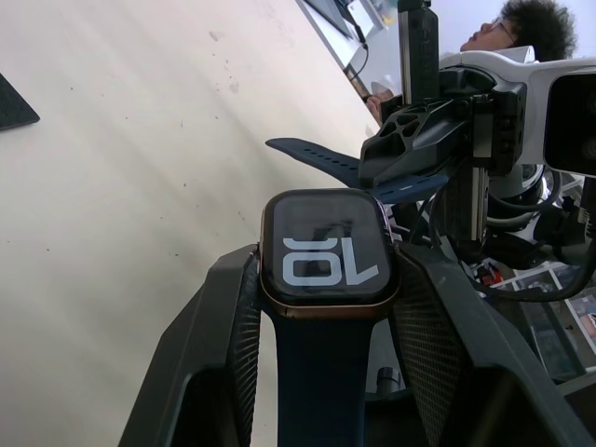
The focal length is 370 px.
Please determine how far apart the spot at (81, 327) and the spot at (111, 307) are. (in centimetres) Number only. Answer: 1.3
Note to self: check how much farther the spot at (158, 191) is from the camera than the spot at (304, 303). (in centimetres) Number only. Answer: 9.7
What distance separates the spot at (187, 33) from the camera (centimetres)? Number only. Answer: 25.9
